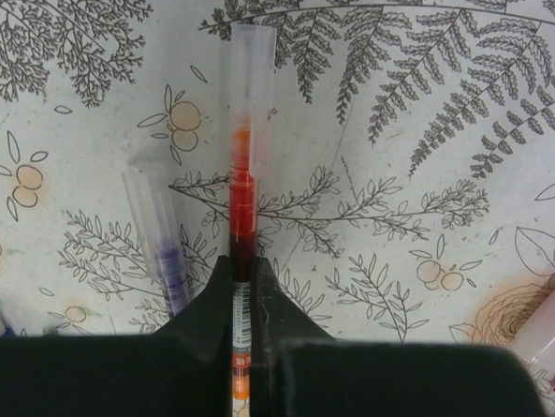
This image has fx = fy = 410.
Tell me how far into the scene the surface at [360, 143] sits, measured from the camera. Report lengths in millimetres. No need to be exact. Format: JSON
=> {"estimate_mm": 138}
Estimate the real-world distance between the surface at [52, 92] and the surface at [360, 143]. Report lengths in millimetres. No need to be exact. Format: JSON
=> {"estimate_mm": 103}
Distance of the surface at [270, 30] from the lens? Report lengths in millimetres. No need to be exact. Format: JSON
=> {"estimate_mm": 124}
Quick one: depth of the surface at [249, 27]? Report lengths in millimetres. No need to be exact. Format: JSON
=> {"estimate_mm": 123}
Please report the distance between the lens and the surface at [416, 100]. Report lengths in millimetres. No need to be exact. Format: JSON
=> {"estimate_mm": 133}
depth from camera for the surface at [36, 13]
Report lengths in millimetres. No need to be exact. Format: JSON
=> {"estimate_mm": 119}
